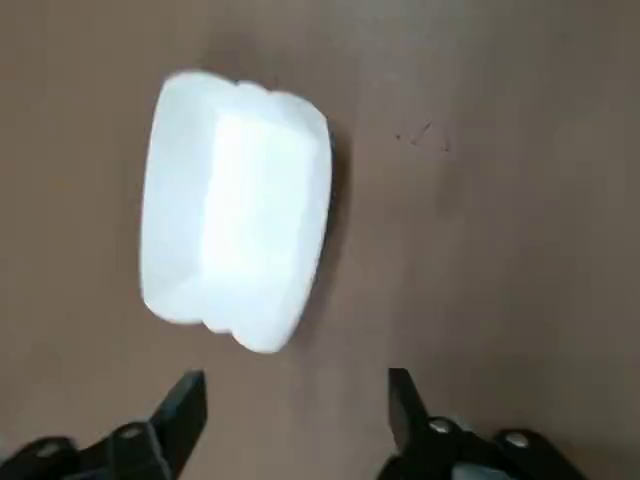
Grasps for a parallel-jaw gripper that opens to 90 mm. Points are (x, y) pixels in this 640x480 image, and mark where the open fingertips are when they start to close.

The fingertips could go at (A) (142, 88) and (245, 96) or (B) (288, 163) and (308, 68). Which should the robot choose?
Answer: B

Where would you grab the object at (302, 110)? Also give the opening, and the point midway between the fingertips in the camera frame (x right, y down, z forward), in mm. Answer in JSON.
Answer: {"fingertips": [[278, 235], [349, 284]], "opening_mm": 55, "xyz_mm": [-5, 11, 247]}

